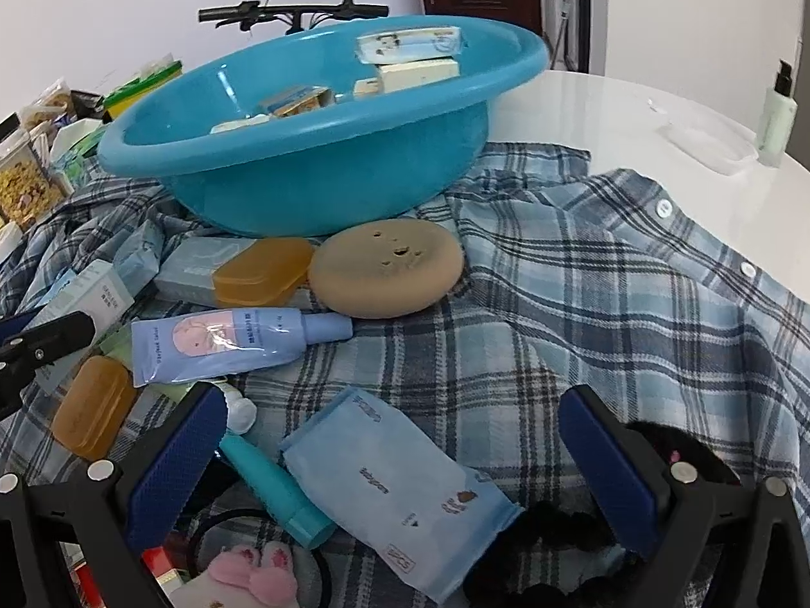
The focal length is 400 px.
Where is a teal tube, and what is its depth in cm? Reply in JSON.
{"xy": [276, 486], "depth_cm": 12.8}
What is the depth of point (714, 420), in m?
0.13
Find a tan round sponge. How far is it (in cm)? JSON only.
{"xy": [385, 267], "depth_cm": 19.5}
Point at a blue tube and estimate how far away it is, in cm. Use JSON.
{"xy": [224, 344], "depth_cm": 17.2}
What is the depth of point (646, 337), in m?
0.16
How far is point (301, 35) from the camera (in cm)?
38.6
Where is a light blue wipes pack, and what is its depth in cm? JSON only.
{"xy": [398, 479], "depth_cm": 11.6}
